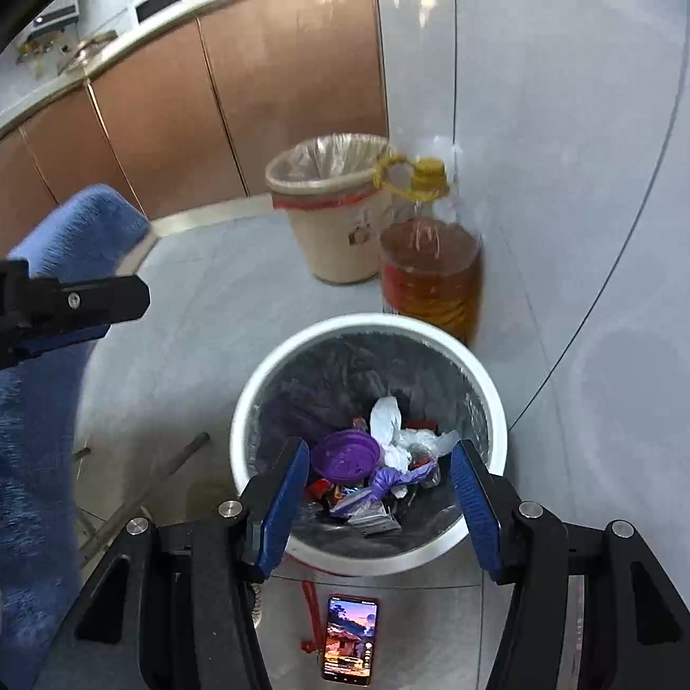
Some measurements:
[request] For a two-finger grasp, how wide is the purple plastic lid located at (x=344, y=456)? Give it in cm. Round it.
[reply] ~8 cm
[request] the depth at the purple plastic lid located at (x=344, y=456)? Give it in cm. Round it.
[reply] ~40 cm
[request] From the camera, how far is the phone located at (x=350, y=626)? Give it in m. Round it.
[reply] ~0.37 m
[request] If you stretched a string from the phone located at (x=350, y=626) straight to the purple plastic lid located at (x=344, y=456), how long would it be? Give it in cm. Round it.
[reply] ~27 cm
